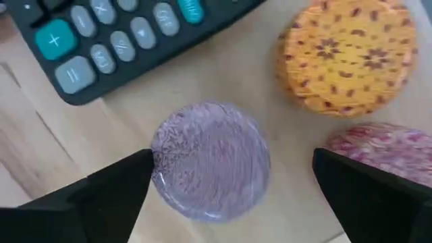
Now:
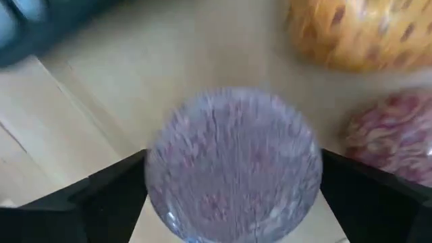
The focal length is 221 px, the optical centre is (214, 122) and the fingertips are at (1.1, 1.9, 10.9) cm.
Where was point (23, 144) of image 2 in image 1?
[70, 154]
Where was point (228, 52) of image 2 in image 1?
[234, 97]
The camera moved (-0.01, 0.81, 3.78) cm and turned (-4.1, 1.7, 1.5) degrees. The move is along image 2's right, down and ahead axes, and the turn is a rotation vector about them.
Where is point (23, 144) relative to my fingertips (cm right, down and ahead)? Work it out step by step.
In image 1: (70, 154)
Lens distortion: small
Corrected for the turn = (70, 154) rotated by (4.1, -1.7, -1.5) degrees = (62, 142)
Shift in x = 62 − 23 = 39 px
Pixels from centre = 62 − 214 = -152 px
Depth = (focal length × move right − pixels from centre × move ahead) ÷ shift = (221 × (-0.01) − (-152) × 3.78) ÷ 39 = (-2.21 − (-574.56)) ÷ 39 = 572.35 ÷ 39 = 14.7 cm
Right of the camera ≈ -12.9 cm
Down from the camera ≈ 1.5 cm
From the fingertips = (right, down, depth) − fingertips = (-12.9, 1.5, 14.7) − (1.1, 1.9, 10.9) = (-14.0, -0.4, 3.8) cm
Would the fingertips close on that exact spot? no
